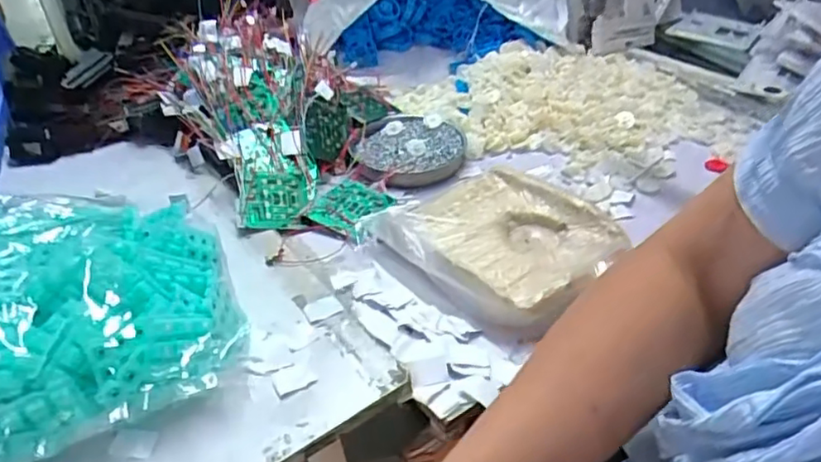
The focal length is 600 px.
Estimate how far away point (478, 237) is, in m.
0.54
